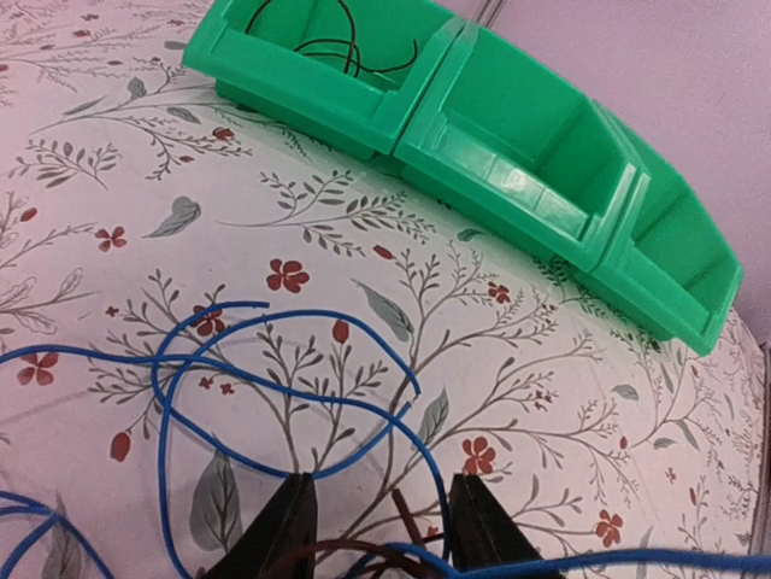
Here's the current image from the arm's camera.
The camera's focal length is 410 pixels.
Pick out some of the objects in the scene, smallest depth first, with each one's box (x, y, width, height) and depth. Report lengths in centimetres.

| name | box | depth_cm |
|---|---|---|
| brown wire | [264, 539, 170, 40] | 9.9 |
| brown wire | [392, 489, 32, 57] | 11.4 |
| green plastic bin | [183, 0, 282, 159] | 17.7 |
| green plastic bin | [576, 109, 167, 246] | 27.0 |
| green plastic bin | [395, 24, 242, 247] | 32.7 |

